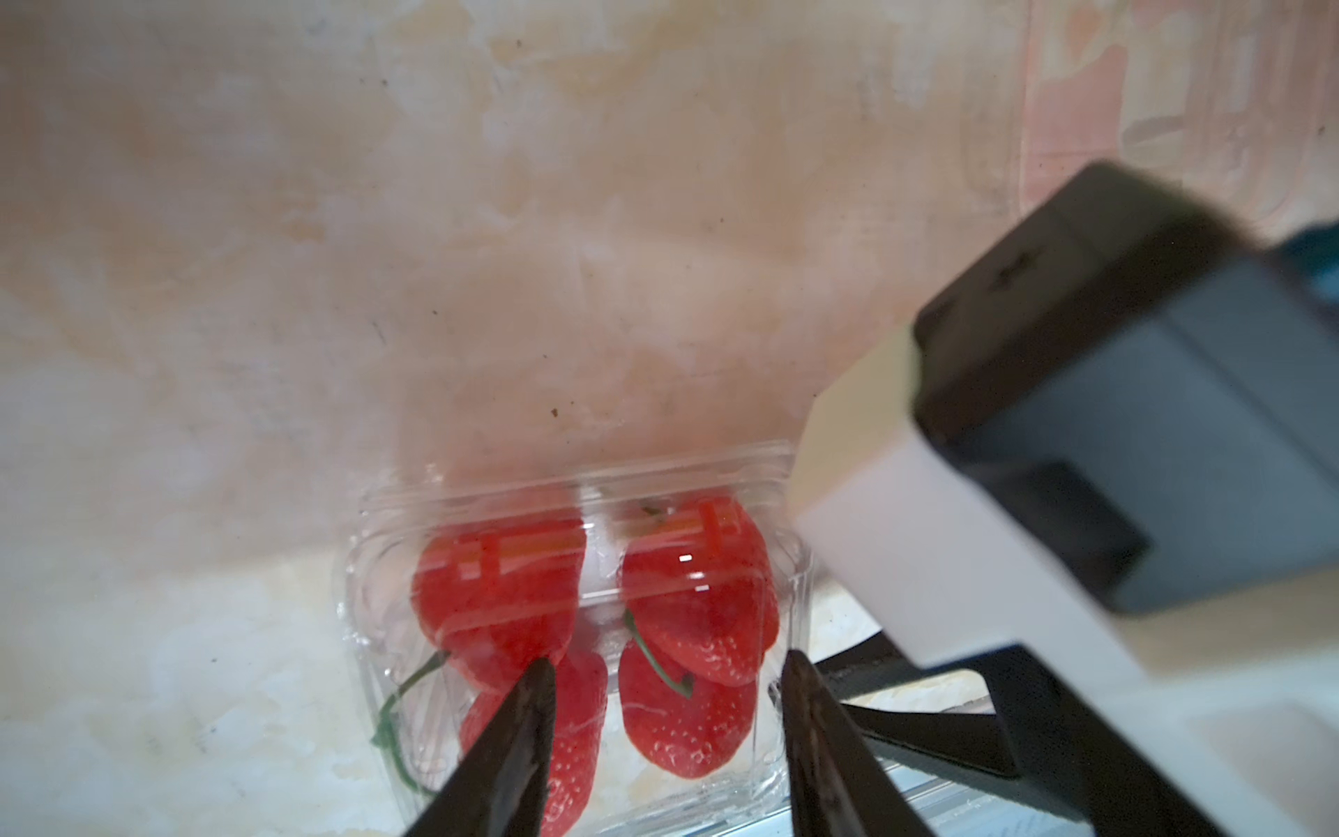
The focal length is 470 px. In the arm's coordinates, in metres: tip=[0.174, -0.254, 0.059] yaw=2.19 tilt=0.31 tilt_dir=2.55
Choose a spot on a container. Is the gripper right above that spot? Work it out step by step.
Container: pixel (616, 521)
Where the gripper would land: (617, 542)
Gap right in the picture ≈ 0.000 m
Gap up in the picture ≈ 0.006 m
Picture right, in the arm's axes = (cos(yaw), sin(yaw)) = (cos(2.19), sin(2.19)) = (-0.580, 0.814)
Picture up, in the arm's axes = (-sin(yaw), cos(yaw)) = (-0.814, -0.580)
Move = gap right × picture right + gap up × picture up = 0.000 × (-0.580, 0.814) + 0.006 × (-0.814, -0.580) = (-0.005, -0.003) m
Goal = tip + move = (0.174, -0.254) + (-0.005, -0.003) = (0.169, -0.257) m
Distance to move = √((-0.005)² + (-0.003)²) = 0.006 m
Lined up (within 0.02 m)? 0.006 < 0.02, so yes
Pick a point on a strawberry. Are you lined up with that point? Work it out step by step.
Strawberry: pixel (569, 780)
Where the gripper would land: (617, 542)
Gap right in the picture ≈ -0.020 m
Gap up in the picture ≈ -0.031 m
Picture right, in the arm's axes = (cos(yaw), sin(yaw)) = (cos(2.19), sin(2.19)) = (-0.580, 0.814)
Picture up, in the arm's axes = (-sin(yaw), cos(yaw)) = (-0.814, -0.580)
Move = gap right × picture right + gap up × picture up = -0.020 × (-0.580, 0.814) + (-0.031) × (-0.814, -0.580) = (0.037, 0.002) m
Goal = tip + move = (0.174, -0.254) + (0.037, 0.002) = (0.211, -0.252) m
Distance to move = √(0.037² + 0.002²) = 0.037 m
Lined up (within 0.02 m)? 0.037 ≥ 0.02, so no
